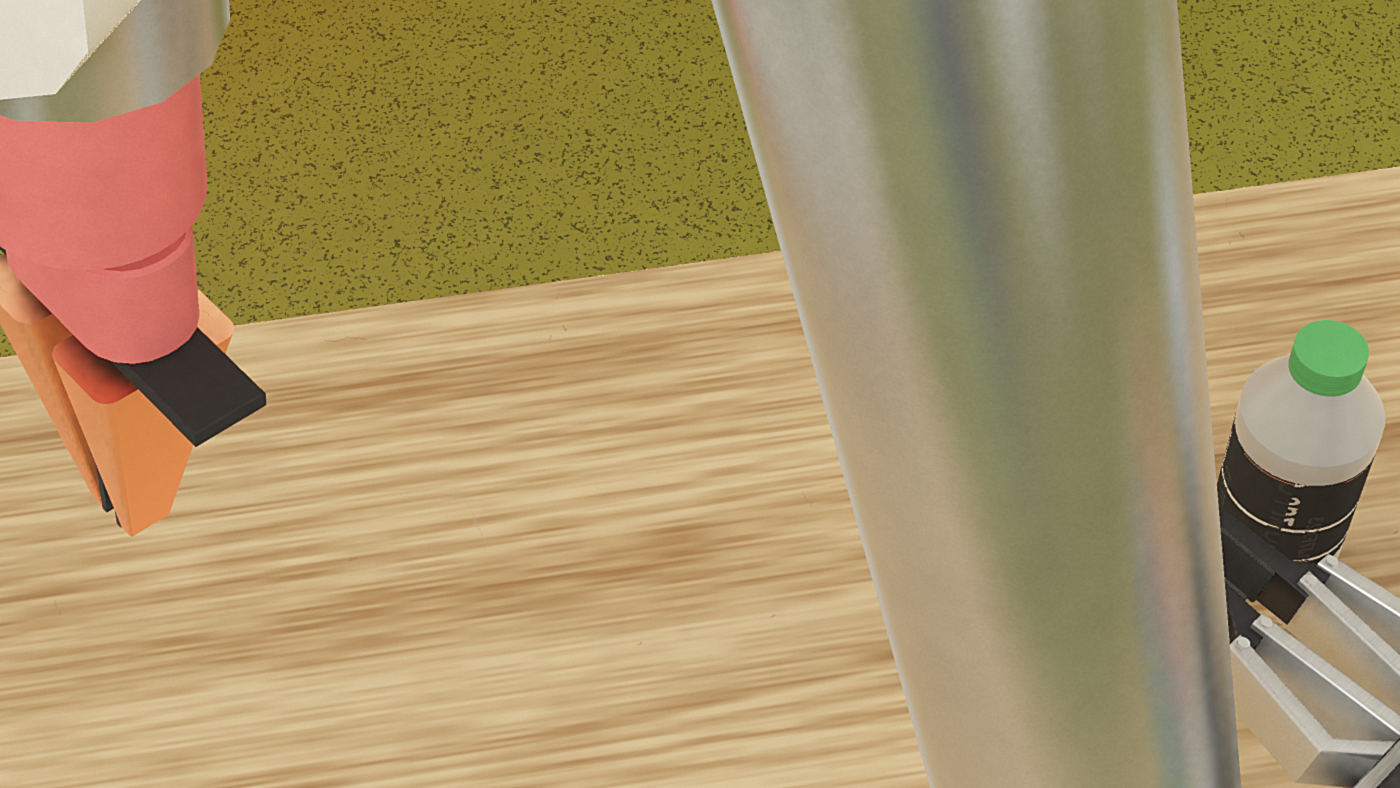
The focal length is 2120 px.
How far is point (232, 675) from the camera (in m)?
0.945
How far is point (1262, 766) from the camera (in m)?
0.898
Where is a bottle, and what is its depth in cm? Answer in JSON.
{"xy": [1304, 443], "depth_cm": 87.6}
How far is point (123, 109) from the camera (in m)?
0.488
